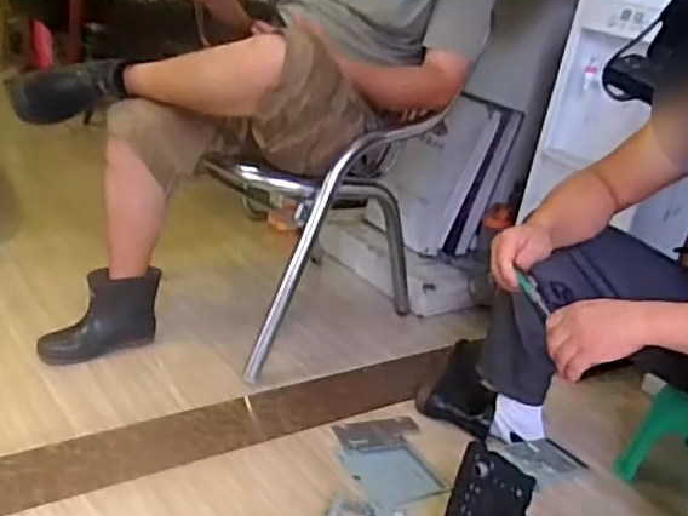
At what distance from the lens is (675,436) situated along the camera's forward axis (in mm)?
1405

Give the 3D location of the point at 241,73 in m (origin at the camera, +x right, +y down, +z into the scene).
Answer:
(-0.178, -0.311, 1.359)

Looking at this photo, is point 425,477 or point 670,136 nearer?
point 670,136

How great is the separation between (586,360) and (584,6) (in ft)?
2.89

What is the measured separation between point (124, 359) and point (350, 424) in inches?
19.54

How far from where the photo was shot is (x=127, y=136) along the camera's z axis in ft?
4.79

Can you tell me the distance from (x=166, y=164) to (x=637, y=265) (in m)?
0.86

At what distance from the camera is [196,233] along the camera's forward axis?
223.0 cm

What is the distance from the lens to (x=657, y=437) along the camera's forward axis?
142.3cm

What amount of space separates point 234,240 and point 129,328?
0.68m

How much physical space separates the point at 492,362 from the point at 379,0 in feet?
2.45

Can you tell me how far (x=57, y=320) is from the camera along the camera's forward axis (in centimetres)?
167.3

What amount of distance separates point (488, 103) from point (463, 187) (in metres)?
0.21

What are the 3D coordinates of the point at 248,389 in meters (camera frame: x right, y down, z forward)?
(-0.203, 0.280, 1.612)

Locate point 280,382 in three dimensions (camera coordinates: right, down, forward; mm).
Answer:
(-138, 268, 1637)

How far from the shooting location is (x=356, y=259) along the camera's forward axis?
2.16 meters

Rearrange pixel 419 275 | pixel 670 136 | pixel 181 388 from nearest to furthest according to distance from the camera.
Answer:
pixel 670 136 < pixel 181 388 < pixel 419 275

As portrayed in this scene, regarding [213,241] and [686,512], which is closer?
[686,512]

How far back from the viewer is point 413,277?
197.5 centimetres

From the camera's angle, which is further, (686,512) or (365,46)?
(365,46)

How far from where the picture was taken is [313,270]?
2.12 metres

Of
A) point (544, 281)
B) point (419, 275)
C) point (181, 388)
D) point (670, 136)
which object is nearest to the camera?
point (670, 136)

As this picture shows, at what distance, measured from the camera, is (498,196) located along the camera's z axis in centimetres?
202.4
